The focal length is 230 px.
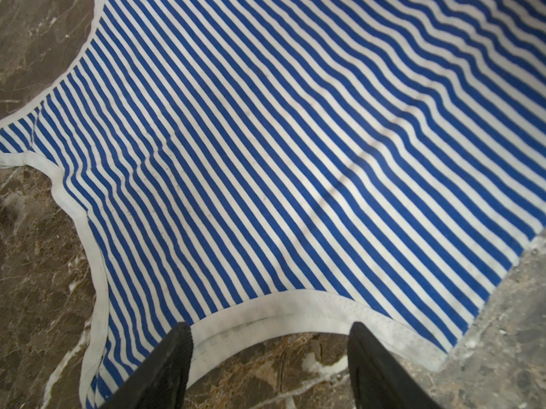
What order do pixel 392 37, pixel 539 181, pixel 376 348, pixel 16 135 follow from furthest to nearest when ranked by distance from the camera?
pixel 16 135, pixel 392 37, pixel 539 181, pixel 376 348

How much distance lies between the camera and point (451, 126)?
14.1 centimetres

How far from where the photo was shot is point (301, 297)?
14.6 cm

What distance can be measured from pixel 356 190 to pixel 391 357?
92 mm

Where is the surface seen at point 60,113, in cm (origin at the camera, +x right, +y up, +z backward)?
(-20.7, 8.3, -21.9)

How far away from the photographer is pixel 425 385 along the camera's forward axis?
0.126m

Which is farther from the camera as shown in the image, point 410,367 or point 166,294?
point 166,294

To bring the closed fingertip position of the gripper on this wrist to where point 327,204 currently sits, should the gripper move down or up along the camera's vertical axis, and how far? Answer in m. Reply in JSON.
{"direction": "up", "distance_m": 0.050}

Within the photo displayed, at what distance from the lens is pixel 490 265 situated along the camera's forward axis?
0.128 metres

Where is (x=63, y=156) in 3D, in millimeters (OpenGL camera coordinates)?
(-195, 42, -209)

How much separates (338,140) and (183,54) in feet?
0.496

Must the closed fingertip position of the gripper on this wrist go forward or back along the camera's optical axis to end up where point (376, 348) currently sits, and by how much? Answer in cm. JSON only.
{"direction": "back", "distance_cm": 1.8}

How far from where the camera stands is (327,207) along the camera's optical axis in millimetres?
150

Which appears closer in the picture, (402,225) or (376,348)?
(376,348)

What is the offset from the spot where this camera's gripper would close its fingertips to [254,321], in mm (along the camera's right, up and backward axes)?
(-11, -21, -55)

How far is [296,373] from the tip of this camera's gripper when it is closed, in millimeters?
67

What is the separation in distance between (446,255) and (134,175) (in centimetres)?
22.6

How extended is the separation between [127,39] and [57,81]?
86mm

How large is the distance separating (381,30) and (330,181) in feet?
0.349

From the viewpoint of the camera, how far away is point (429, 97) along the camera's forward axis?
14.6cm

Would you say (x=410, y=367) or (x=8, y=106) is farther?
(x=8, y=106)

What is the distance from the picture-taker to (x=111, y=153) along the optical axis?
0.198 metres

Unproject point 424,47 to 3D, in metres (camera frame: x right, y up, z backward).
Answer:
(0.100, 0.097, -0.152)

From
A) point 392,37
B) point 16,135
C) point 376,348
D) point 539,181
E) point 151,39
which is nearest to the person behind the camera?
point 376,348

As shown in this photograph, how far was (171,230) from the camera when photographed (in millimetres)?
173

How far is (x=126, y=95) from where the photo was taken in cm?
20.4

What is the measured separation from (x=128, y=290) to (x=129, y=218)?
0.052 meters
